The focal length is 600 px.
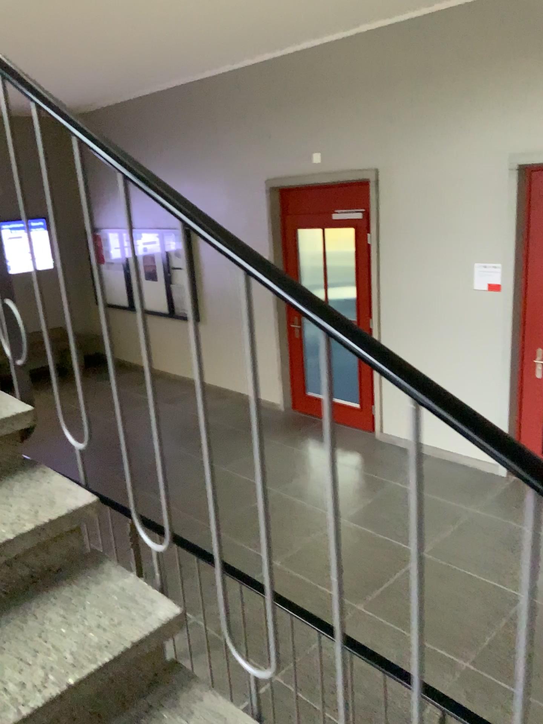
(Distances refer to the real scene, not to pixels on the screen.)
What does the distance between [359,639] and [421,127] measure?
12.2 feet

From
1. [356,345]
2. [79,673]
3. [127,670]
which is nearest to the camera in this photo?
[356,345]

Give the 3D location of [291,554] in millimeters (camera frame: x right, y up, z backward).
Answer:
(133, -1266, -3818)

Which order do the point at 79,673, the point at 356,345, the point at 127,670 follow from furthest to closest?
the point at 127,670
the point at 79,673
the point at 356,345

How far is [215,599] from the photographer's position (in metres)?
2.42

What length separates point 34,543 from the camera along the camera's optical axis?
1.34 m

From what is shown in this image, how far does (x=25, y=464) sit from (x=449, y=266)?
3968mm

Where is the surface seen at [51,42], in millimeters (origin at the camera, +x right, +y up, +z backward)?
(-1539, 2187, -4238)

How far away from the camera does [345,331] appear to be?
83cm

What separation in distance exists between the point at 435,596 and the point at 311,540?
82 cm

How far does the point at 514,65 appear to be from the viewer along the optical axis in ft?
13.5

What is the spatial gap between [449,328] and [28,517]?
4.12 m

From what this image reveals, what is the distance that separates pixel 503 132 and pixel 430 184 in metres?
0.68

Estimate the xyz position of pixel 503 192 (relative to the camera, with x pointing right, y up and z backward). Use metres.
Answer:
(1.68, 1.17, -4.35)

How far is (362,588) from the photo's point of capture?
342cm

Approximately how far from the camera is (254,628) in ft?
10.9

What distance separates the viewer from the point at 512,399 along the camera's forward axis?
15.3 ft

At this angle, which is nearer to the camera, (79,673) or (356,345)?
(356,345)

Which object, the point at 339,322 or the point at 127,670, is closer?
the point at 339,322

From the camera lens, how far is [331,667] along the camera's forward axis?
9.73 ft

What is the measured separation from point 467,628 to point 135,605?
256cm

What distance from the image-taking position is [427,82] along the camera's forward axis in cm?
463
